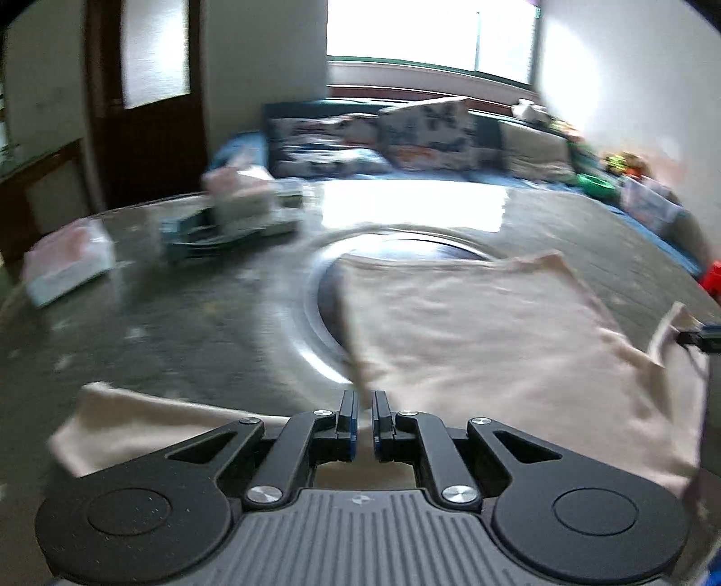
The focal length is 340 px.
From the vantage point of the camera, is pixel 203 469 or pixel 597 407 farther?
pixel 597 407

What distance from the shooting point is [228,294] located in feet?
1.010

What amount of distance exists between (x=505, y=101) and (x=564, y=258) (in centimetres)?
301.3

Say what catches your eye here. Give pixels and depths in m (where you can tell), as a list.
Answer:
- tissue pack (67,266)
- cream garment (487,342): 0.275 m
- quilted grey counter (180,325): 0.271 m
- tissue box (238,198): 0.390 m

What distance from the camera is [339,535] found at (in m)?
0.051

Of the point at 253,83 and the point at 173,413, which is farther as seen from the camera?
the point at 253,83

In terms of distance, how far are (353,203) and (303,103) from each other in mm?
1645

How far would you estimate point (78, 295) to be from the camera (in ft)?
0.963

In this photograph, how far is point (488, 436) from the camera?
0.281 ft

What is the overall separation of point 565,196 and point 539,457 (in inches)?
31.17

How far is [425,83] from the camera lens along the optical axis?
7.442 ft

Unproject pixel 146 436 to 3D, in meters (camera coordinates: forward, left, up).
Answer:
(0.180, 0.146, -0.079)

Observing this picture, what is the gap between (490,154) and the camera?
202.2 cm

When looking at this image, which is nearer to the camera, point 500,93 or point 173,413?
point 173,413

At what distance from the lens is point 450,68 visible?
231.2 cm

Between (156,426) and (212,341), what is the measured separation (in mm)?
91

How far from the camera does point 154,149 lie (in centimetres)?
177.6

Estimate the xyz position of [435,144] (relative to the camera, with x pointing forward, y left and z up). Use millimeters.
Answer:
(1823, -437, 1060)
